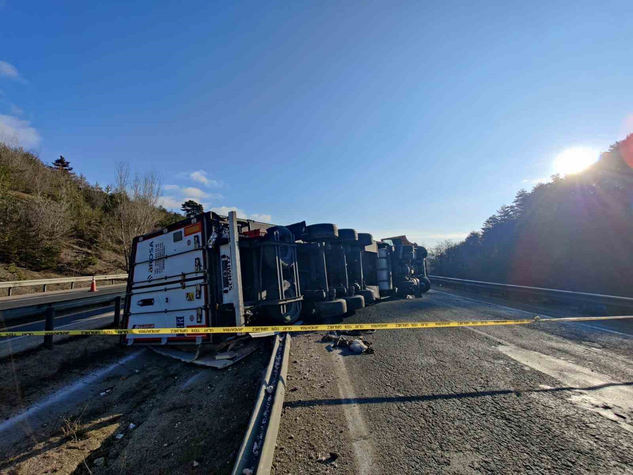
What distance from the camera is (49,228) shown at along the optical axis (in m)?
19.0

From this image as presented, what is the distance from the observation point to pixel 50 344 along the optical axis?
477 cm

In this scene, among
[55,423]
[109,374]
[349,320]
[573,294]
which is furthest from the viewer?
[573,294]

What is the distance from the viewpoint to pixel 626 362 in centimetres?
375

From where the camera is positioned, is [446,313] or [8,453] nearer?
[8,453]

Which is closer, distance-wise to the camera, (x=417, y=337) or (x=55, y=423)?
(x=55, y=423)

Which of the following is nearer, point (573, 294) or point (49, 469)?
point (49, 469)

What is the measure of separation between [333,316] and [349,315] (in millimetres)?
1148

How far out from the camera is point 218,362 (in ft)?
14.0

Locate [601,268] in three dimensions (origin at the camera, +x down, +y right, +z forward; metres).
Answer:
(1.68, 15.61, 13.92)

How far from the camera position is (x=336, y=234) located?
636 centimetres

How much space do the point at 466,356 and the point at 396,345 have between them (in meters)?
1.12

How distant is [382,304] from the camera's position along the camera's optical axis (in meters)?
8.96

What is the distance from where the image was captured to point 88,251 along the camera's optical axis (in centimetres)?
2248

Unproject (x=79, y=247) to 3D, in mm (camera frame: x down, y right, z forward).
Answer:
(853, -20863, 22359)

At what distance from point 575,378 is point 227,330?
4.80m

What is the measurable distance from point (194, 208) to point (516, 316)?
1228 inches

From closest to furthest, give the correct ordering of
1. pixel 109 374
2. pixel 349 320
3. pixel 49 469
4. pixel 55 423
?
1. pixel 49 469
2. pixel 55 423
3. pixel 109 374
4. pixel 349 320

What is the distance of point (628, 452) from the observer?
199cm

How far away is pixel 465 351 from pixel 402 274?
6.02m

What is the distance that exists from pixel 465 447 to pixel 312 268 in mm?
4723

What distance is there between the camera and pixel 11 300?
11602mm

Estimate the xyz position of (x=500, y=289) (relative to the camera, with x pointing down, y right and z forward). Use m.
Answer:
(2.19, 7.82, 10.80)
